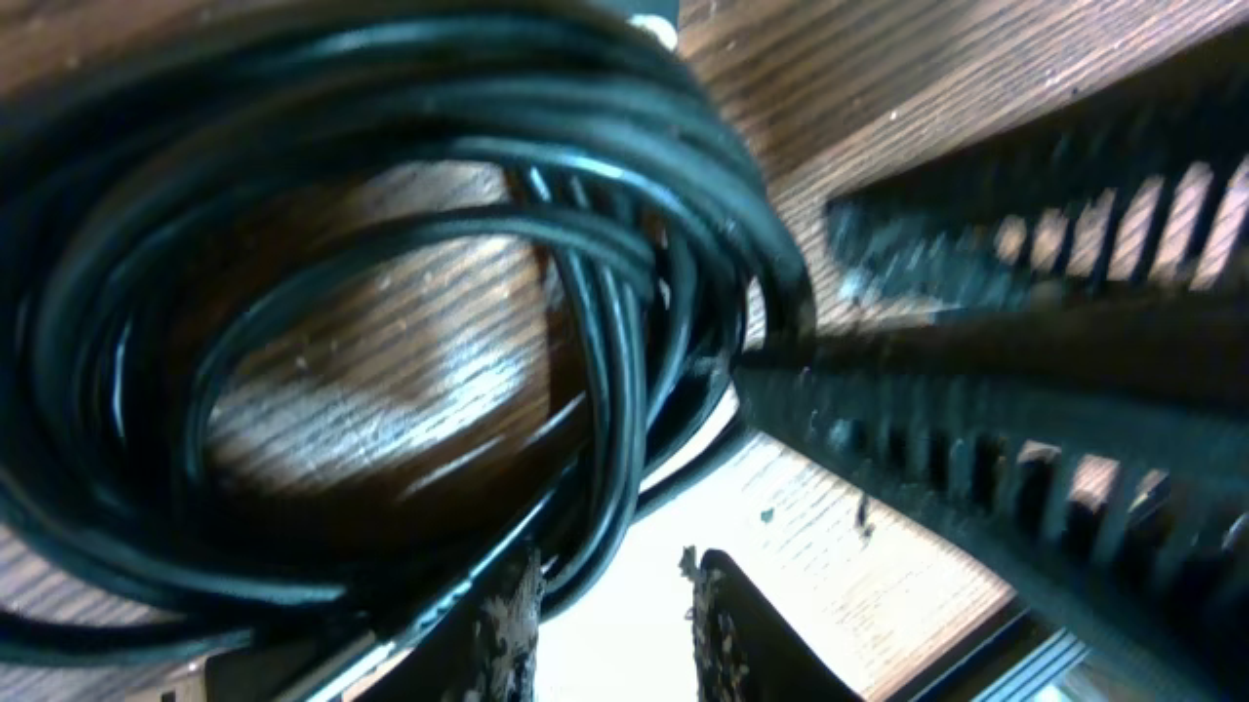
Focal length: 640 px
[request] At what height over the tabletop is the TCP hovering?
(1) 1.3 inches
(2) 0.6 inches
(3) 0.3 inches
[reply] (1)
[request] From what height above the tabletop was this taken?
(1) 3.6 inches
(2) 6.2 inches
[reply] (1)
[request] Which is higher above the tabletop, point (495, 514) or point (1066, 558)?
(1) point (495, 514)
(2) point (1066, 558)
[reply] (2)
